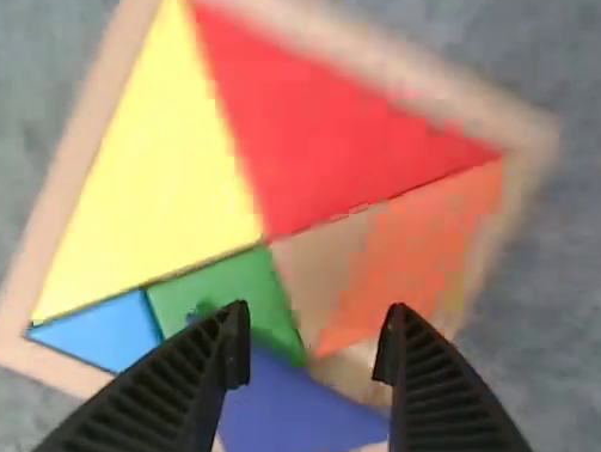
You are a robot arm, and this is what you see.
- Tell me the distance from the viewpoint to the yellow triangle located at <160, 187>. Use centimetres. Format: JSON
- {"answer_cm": 14.8}
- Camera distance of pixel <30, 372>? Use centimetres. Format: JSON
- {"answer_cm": 15.2}
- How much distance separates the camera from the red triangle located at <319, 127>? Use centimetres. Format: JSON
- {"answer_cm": 14.8}
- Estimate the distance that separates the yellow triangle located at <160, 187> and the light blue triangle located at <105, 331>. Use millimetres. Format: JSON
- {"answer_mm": 44}
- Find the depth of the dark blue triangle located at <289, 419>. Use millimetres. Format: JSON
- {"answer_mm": 150}
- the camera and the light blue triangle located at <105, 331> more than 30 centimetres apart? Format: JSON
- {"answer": false}
